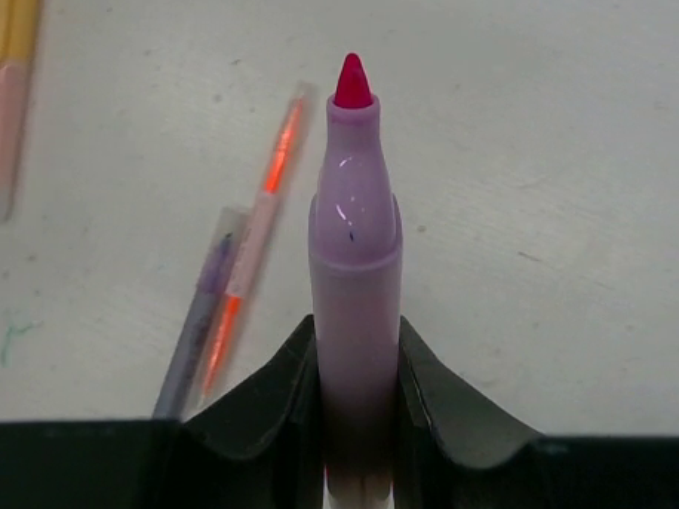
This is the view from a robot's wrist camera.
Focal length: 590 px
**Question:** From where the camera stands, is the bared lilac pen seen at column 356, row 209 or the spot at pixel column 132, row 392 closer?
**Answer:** Should be the bared lilac pen seen at column 356, row 209.

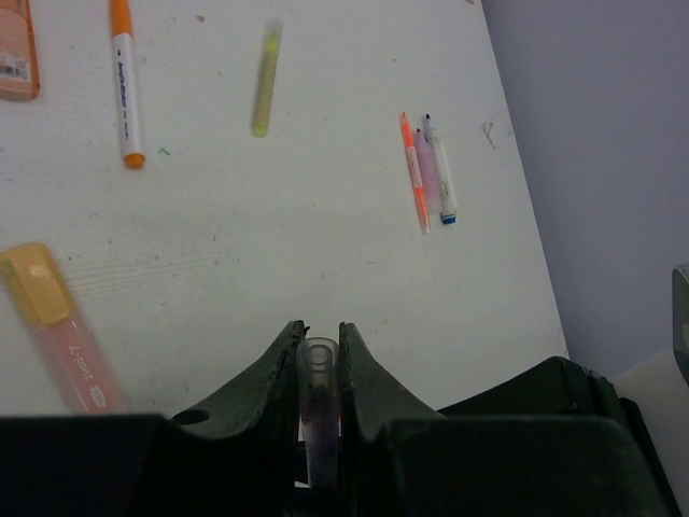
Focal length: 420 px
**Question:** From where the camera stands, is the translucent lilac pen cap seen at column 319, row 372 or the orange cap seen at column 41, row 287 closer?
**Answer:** Should be the translucent lilac pen cap.

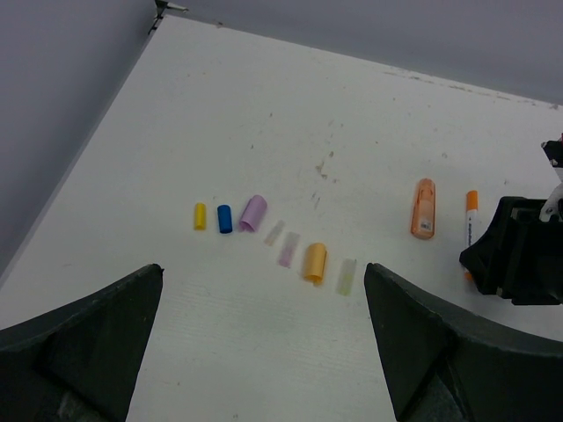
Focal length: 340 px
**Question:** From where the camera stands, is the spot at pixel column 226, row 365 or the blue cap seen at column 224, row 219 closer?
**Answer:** Should be the spot at pixel column 226, row 365.

